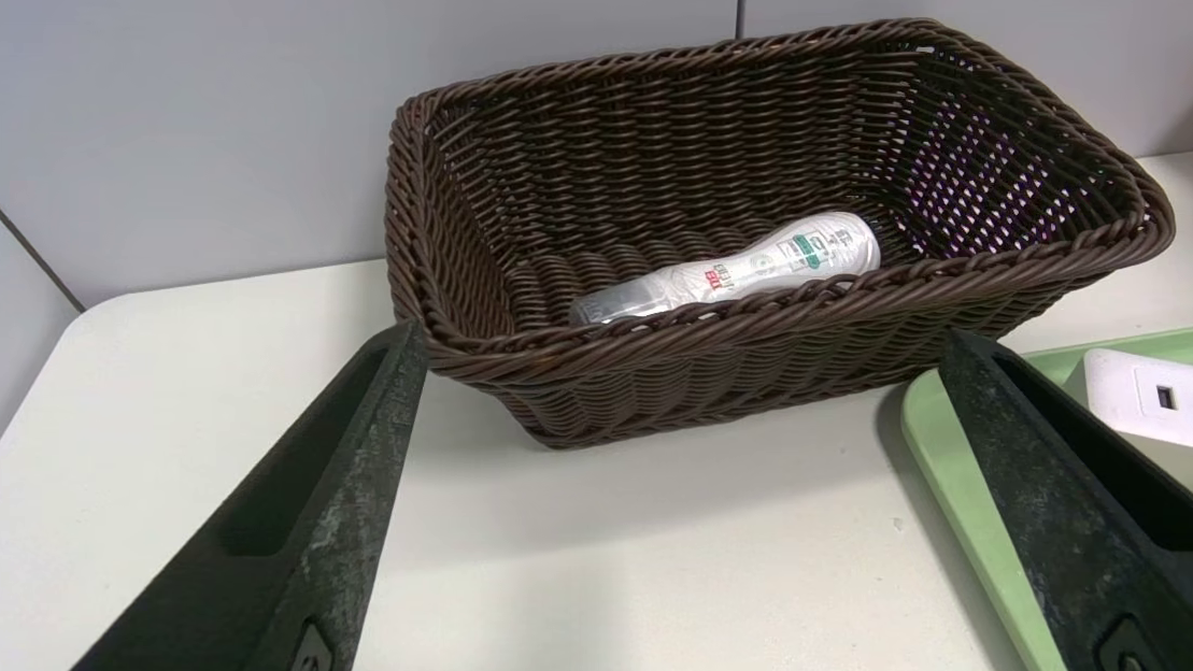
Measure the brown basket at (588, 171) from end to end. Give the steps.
True size: about 29.7 cm
Opposite edges: (391, 285), (1129, 157)
Size in pixels = sqrt((1129 - 391)^2 + (285 - 157)^2) = 749 px
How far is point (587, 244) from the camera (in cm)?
40.5
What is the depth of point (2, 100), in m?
0.329
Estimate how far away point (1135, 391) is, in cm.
28.1
